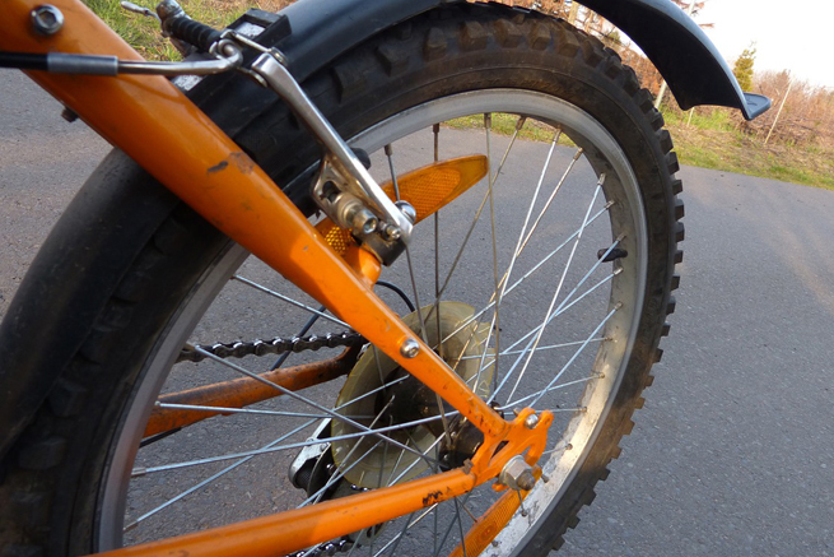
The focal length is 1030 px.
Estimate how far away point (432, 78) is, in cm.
51.0
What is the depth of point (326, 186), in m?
0.483
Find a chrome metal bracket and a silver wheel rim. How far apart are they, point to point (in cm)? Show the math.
Chrome metal bracket: pixel (338, 167), depth ≈ 47.6 cm
Silver wheel rim: pixel (606, 323), depth ≈ 70.4 cm
Gap across the image ≈ 17.6 cm
Depth gap = 70.4 - 47.6 = 22.8 cm
Distance = √(gap across the image² + depth gap²) = √(17.6² + 22.8²) = 28.8 cm
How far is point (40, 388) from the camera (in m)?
0.450
